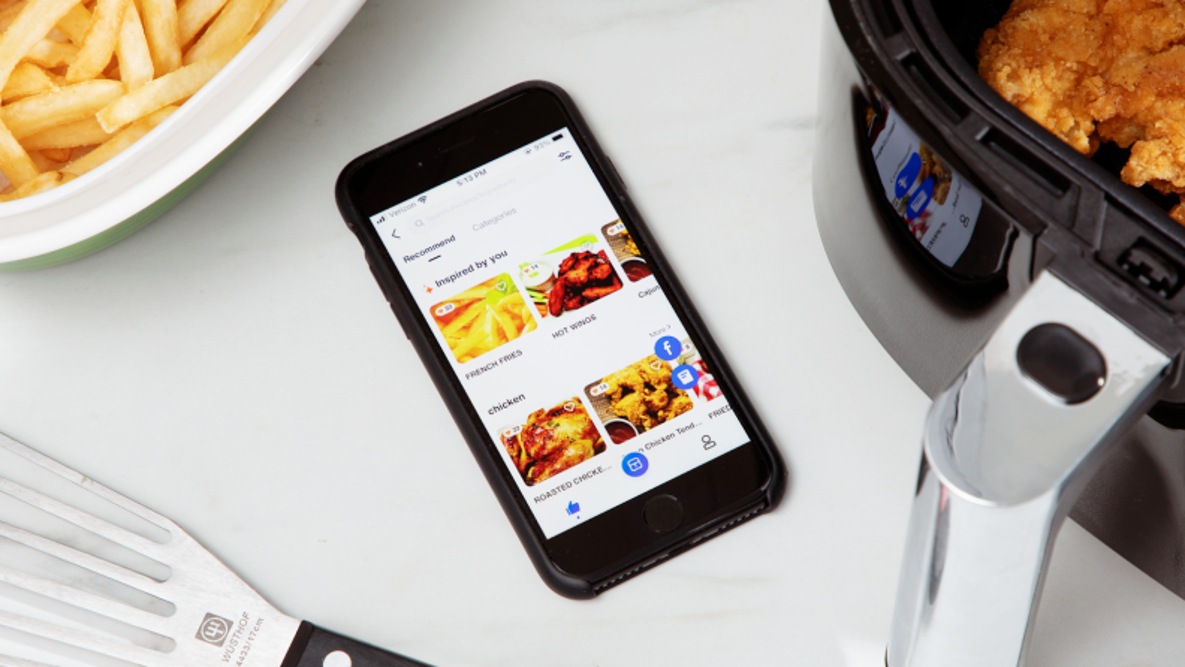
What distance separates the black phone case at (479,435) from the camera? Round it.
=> Estimated at 0.36 meters.
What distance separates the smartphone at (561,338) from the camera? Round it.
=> Estimated at 0.37 meters.
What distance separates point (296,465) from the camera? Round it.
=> Estimated at 0.37 meters.
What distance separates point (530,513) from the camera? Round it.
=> Estimated at 0.36 meters.
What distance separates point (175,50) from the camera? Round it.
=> Estimated at 0.36 meters.
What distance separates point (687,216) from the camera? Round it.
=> Estimated at 0.39 meters.
